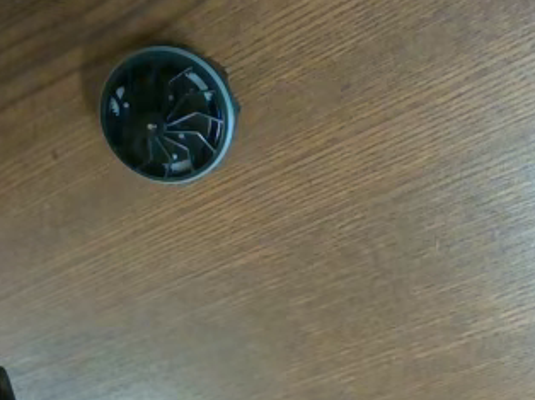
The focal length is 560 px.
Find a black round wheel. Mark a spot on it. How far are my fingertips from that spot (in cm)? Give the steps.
Where the fingertips would meet: pixel (280, 398), depth ≈ 9.5 cm
Black round wheel: pixel (167, 97), depth ≈ 20.7 cm
Ahead = object depth - fingertip depth = 20.7 - 9.5 = 11.2 cm
Right of the fingertips ≈ -4.2 cm
Down from the fingertips ≈ -7.1 cm
Straight-line distance = √(ahead² + right² + down²) = √(11.2² + (-4.2)² + (-7.1)²) = 13.9 cm
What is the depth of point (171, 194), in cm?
24.5
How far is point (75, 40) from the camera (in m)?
0.23
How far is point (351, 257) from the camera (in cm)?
24.4
